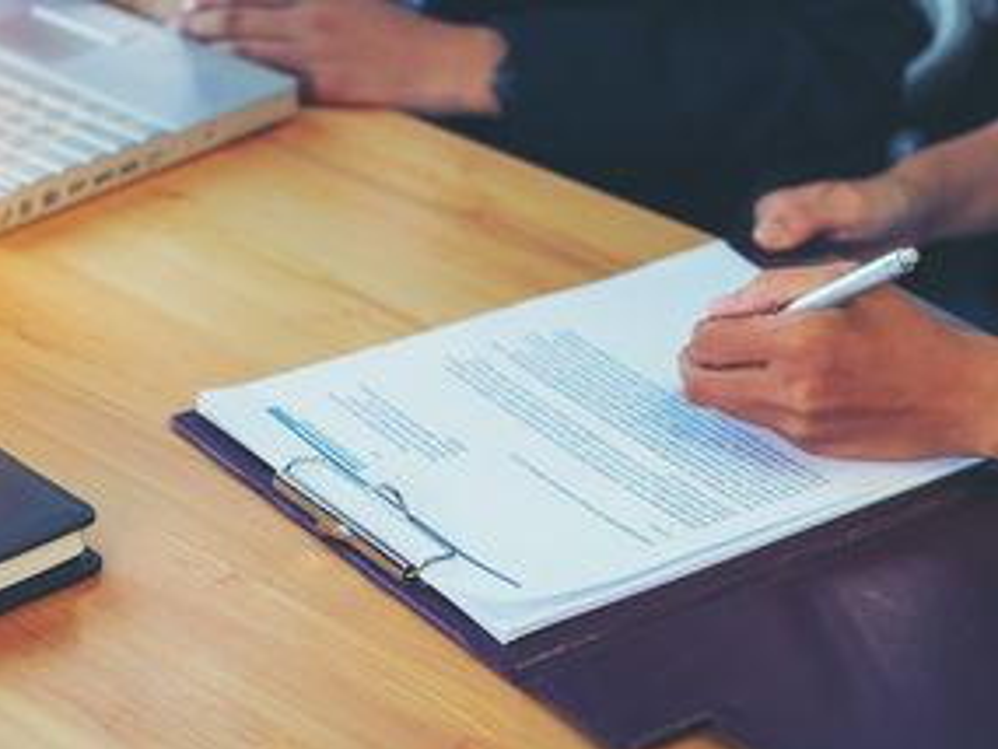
Looking through the camera, the printed document is about one hundred twenty-four centimetres away.
From the viewpoint of this photo, the white pen at (x=856, y=281) is one hundred twenty-three centimetres away.
